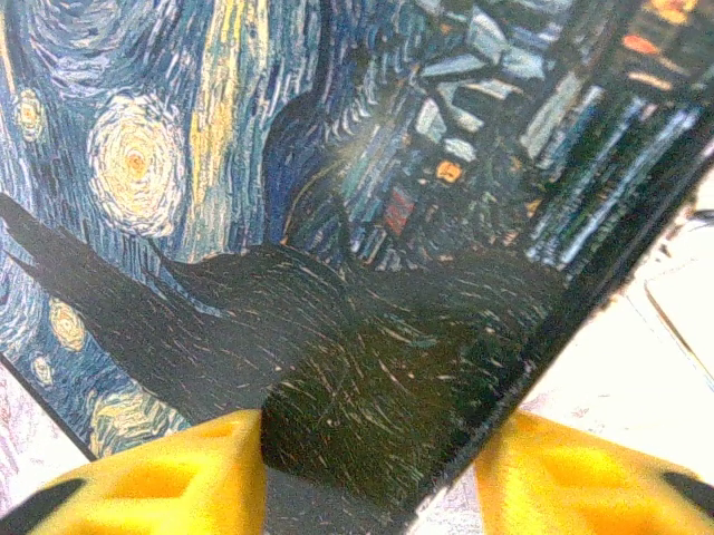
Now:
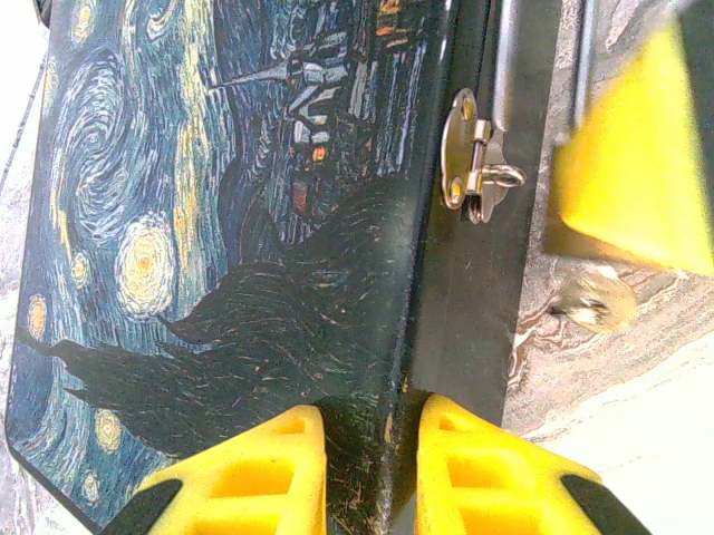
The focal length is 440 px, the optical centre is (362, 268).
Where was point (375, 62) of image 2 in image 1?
moved
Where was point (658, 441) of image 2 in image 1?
[688, 253]
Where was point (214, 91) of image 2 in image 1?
out of view
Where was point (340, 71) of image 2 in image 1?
moved
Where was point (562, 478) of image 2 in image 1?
on the gripper
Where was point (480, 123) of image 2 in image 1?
out of view
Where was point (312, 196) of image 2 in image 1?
moved
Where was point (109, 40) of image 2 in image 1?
out of view
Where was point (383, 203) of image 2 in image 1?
moved
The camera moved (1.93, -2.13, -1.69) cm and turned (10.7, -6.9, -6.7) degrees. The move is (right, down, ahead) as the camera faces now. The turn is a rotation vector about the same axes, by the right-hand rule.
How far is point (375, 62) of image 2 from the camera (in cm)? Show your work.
Same point in image 1: it moved, so can't triangulate
Estimated depth ≈ 8.6 cm
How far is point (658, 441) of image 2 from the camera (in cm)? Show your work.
Same point in image 1: (688, 253)
Lens distortion: small
Corrected for the turn = (688, 253) rotated by (-10.7, 6.9, 6.7) degrees = (781, 385)
Shift in x = 781 − 658 = 123 px
Pixels from centre = 781 − 362 = 419 px
Depth = (focal length × move right − pixels from centre × move ahead) ÷ shift = (440 × 1.93 − 419 × (-1.69)) ÷ 123 = (849.2 − (-708.11)) ÷ 123 = 1557.31 ÷ 123 = 12.7 cm
